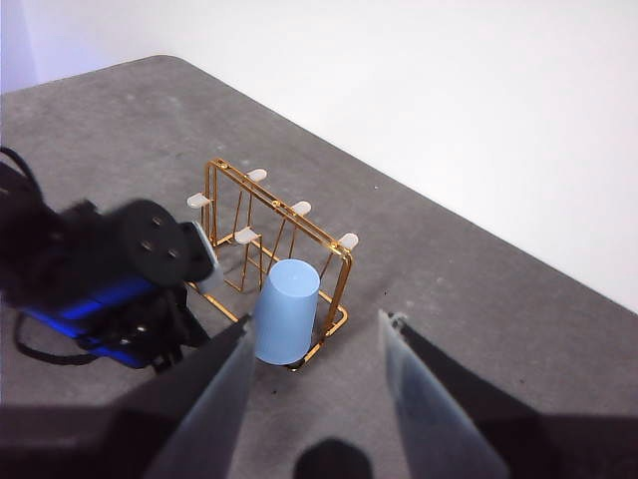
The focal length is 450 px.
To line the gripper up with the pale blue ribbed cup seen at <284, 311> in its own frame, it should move 44 mm left and 173 mm down.
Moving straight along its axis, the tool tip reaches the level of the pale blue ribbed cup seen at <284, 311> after 300 mm.
